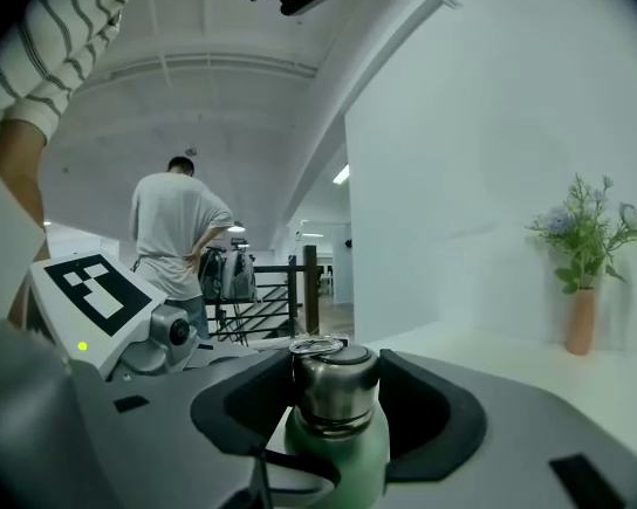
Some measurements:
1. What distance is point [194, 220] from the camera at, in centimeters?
Estimated at 95.2 centimeters.
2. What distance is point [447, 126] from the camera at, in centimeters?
Estimated at 43.6 centimeters.
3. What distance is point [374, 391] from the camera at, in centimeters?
Estimated at 8.8 centimeters.
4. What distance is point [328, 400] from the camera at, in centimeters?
Estimated at 8.2 centimeters.
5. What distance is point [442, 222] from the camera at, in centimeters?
Estimated at 49.8 centimeters.
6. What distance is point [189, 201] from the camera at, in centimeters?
Estimated at 92.7 centimeters.
